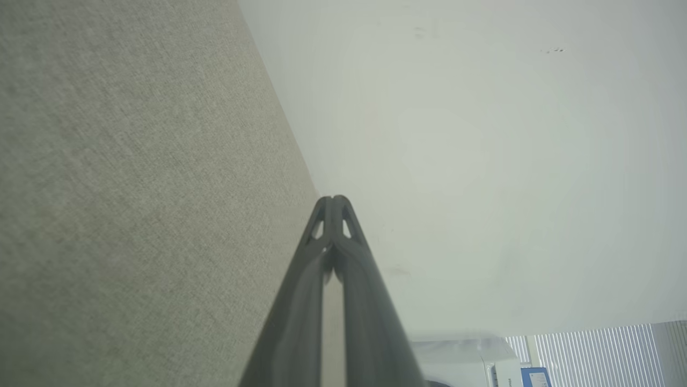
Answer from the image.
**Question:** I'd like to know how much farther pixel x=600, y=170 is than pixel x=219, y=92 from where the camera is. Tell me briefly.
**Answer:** The range offset of pixel x=600, y=170 beyond pixel x=219, y=92 is 38.4 centimetres.

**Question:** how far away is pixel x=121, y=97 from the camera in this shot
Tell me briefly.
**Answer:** Along the camera's viewing axis, pixel x=121, y=97 is 15.1 centimetres out.

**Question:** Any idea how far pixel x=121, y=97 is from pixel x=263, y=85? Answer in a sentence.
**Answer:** In the real scene, pixel x=121, y=97 and pixel x=263, y=85 are separated by 19.6 centimetres, point to point.

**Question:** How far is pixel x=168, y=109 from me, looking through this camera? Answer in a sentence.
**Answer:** In this image, the depth of pixel x=168, y=109 is roughly 18.3 centimetres.

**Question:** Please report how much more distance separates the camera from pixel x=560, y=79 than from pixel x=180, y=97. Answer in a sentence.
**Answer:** The offset in depth of pixel x=560, y=79 relative to pixel x=180, y=97 is 32.3 centimetres.

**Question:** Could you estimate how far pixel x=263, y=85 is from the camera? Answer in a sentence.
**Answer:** From where the picture was taken, pixel x=263, y=85 is about 33.0 centimetres away.

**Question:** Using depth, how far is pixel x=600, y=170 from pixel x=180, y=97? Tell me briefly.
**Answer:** From pixel x=600, y=170 to pixel x=180, y=97 it is 87.6 centimetres.

